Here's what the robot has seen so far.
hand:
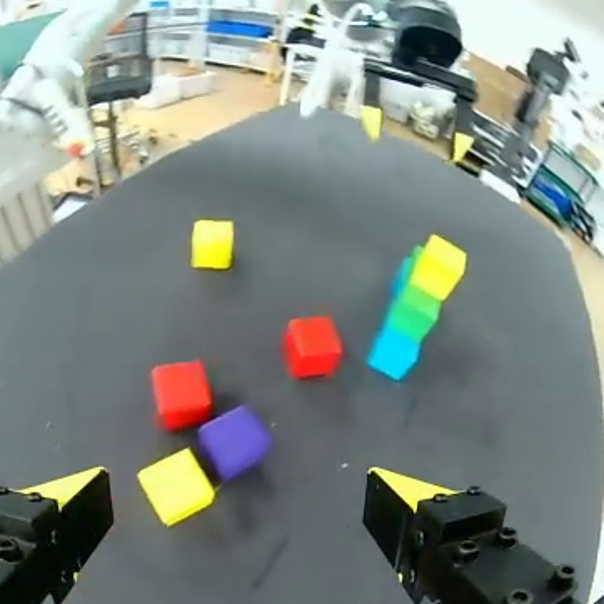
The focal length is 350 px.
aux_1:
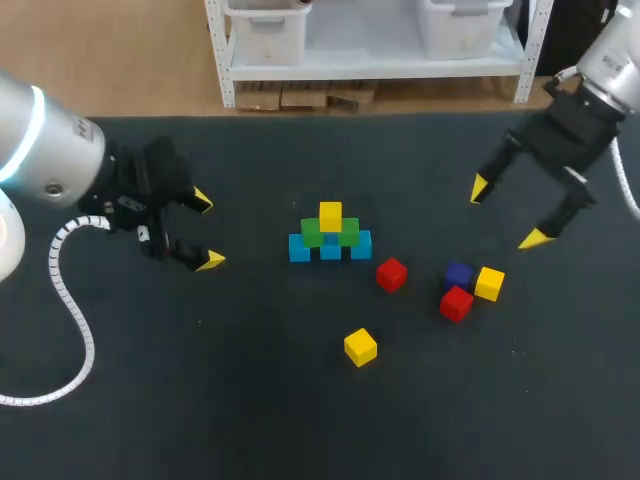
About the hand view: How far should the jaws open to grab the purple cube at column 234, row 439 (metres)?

In reality, the purple cube at column 234, row 439 is 0.036 m wide.

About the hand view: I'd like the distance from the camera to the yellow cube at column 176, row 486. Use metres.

The yellow cube at column 176, row 486 sits 0.171 m from the camera.

